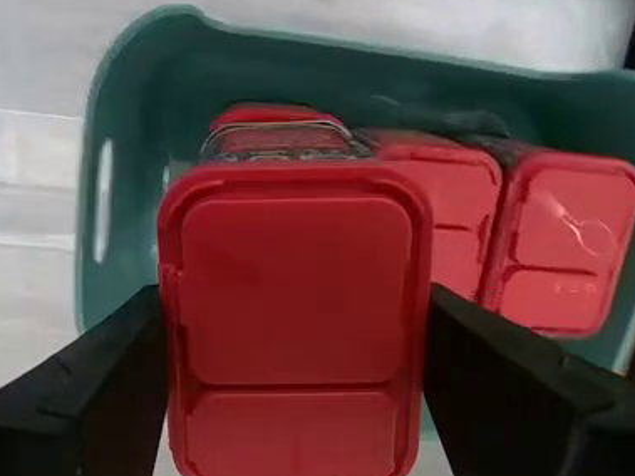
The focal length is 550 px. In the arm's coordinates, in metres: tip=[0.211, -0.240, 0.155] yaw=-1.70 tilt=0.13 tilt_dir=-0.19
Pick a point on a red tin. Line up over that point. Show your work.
Red tin: pixel (297, 337)
Spot straight below the gripper: (296, 307)
Gap right in the image: about -0.001 m
Gap up in the image: about -0.001 m
Image right, in the arm's axes = (cos(yaw), sin(yaw)) = (cos(-1.70), sin(-1.70)) = (-0.129, -0.992)
Image up, in the arm's axes = (-sin(yaw), cos(yaw)) = (0.992, -0.129)
Move = gap right * image right + gap up * image up = -0.001 * (-0.129, -0.992) + (-0.001) * (0.992, -0.129) = (-0.001, 0.001) m
Goal = tip + move = (0.211, -0.240) + (-0.001, 0.001) = (0.210, -0.239) m
Length of the move = sqrt((-0.001)^2 + 0.001^2) = 0.001 m
Lined up to begin with (within 0.02 m)? 0.001 < 0.02, so yes
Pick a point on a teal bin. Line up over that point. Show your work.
Teal bin: pixel (133, 129)
Spot straight below the gripper: (296, 307)
Gap right in the image: about -0.056 m
Gap up in the image: about 0.025 m
Image right, in the arm's axes = (cos(yaw), sin(yaw)) = (cos(-1.70), sin(-1.70)) = (-0.129, -0.992)
Image up, in the arm's axes = (-sin(yaw), cos(yaw)) = (0.992, -0.129)
Move = gap right * image right + gap up * image up = -0.056 * (-0.129, -0.992) + 0.025 * (0.992, -0.129) = (0.032, 0.052) m
Goal = tip + move = (0.211, -0.240) + (0.032, 0.052) = (0.243, -0.188) m
Length of the move = sqrt(0.032^2 + 0.052^2) = 0.061 m
Lined up to begin with (within 0.02 m)? 0.061 >= 0.02, so no
